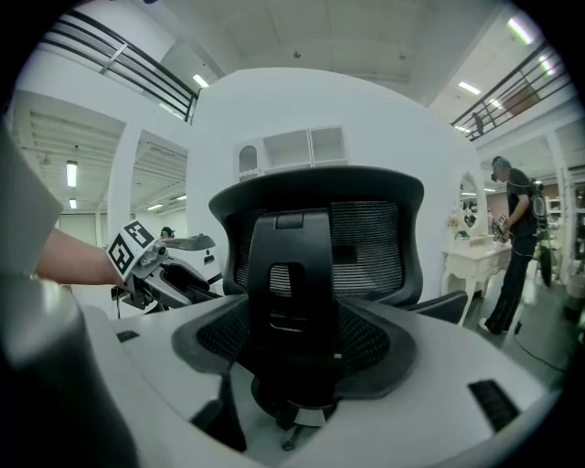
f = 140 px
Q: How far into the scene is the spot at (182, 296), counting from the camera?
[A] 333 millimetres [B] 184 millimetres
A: [B] 184 millimetres
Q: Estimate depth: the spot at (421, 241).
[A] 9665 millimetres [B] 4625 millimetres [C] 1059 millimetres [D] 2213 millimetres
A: [C] 1059 millimetres
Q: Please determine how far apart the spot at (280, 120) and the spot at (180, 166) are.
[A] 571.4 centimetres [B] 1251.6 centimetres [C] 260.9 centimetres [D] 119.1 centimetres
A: [C] 260.9 centimetres
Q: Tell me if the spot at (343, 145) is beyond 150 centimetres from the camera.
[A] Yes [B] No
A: [B] No
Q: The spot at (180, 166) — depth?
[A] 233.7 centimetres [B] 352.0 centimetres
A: [A] 233.7 centimetres
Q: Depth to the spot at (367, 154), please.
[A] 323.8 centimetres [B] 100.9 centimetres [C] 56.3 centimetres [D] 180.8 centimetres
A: [B] 100.9 centimetres
